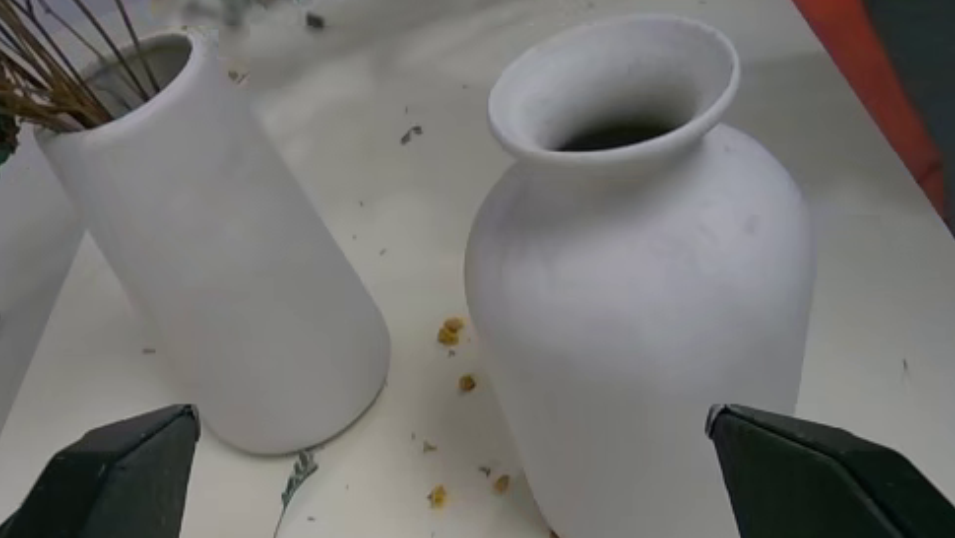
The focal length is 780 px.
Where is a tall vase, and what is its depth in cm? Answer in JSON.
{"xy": [203, 223], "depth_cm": 22.2}
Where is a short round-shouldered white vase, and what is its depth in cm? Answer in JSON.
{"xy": [640, 263], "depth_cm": 14.5}
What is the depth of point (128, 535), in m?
0.077
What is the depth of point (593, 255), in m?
0.148
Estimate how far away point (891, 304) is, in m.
0.251
